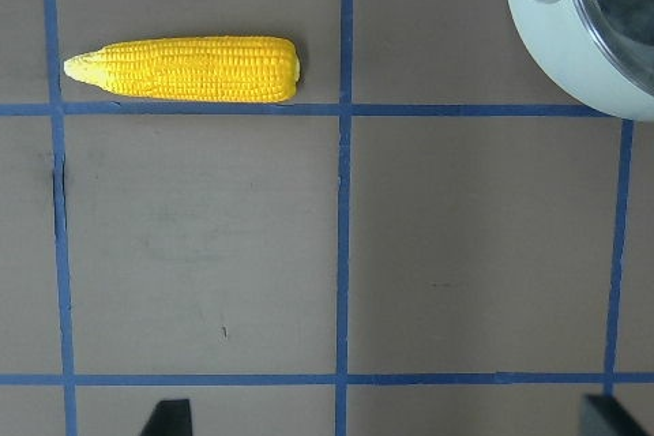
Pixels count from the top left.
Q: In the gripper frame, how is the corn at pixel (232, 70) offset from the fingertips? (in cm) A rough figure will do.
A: Left 9 cm, up 11 cm, forward 33 cm.
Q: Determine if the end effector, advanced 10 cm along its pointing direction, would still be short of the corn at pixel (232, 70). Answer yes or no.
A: Yes.
